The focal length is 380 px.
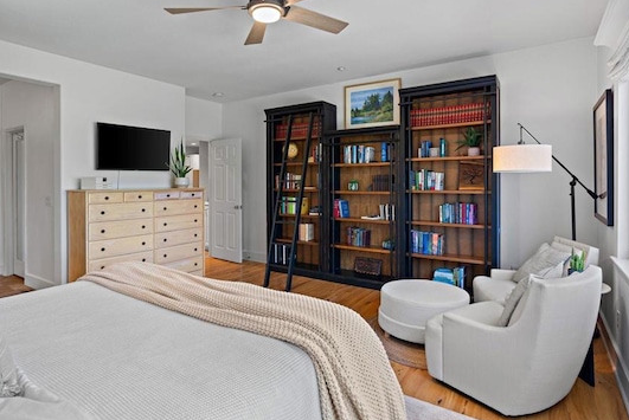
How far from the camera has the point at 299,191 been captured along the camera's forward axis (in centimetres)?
479

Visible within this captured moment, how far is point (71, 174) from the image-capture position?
4038 mm

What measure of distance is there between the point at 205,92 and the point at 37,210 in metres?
2.61

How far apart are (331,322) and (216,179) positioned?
491 cm

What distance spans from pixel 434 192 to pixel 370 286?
1290 mm

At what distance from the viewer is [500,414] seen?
6.85ft

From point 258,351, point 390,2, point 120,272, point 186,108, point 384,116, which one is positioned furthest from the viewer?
point 186,108

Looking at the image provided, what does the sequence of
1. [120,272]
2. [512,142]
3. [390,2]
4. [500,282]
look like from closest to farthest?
[120,272], [390,2], [500,282], [512,142]

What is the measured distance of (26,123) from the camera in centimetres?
438

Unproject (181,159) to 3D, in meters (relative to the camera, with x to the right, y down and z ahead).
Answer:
(-1.76, -0.68, 4.95)

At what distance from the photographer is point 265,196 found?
572 centimetres

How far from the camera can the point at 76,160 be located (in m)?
4.07

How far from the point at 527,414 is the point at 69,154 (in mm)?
4551

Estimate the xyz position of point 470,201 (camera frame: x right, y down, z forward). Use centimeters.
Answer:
(168, -10, 415)

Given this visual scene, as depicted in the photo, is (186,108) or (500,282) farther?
(186,108)

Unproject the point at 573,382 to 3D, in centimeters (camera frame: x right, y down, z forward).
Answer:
(145, 97, 223)

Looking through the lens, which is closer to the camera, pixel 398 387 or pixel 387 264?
pixel 398 387

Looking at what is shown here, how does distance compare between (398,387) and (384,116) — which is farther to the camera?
(384,116)

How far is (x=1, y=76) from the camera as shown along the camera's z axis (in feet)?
11.5

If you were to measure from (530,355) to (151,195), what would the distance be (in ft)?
12.6

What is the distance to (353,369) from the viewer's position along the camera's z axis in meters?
1.44

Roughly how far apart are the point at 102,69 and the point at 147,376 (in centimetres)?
418

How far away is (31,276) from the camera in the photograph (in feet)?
14.8
